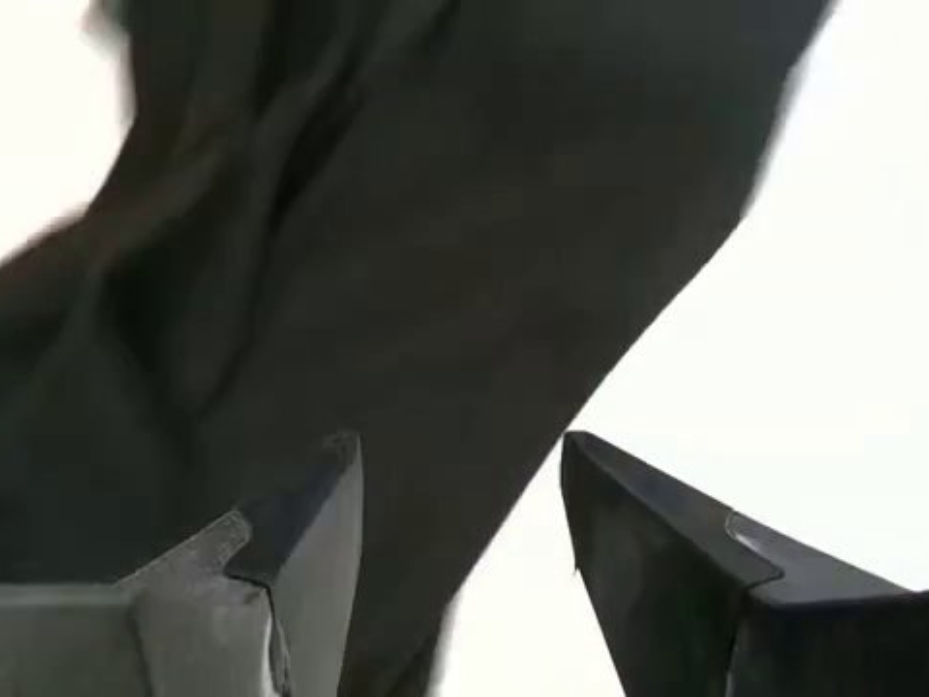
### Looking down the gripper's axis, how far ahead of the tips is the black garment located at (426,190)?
18.1cm forward.

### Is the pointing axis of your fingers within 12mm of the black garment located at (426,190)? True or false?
false

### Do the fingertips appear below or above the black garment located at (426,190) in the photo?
Below.

